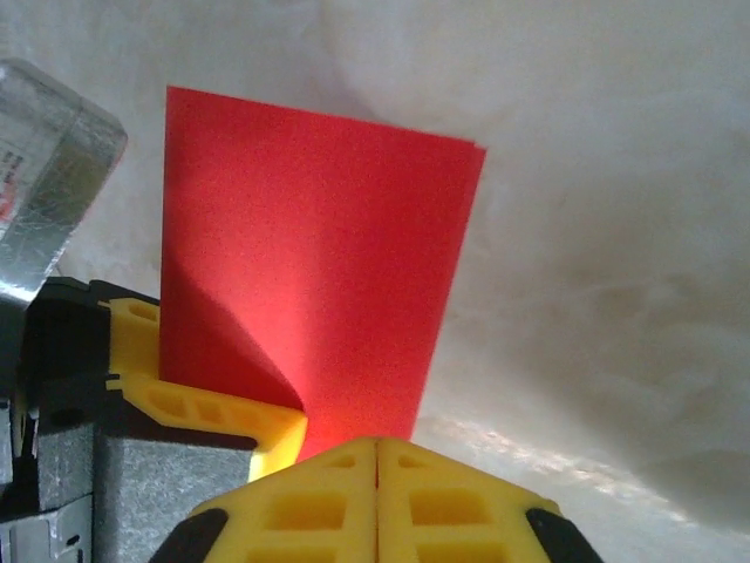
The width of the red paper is 3.0 in.
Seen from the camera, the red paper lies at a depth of 4.7 in.
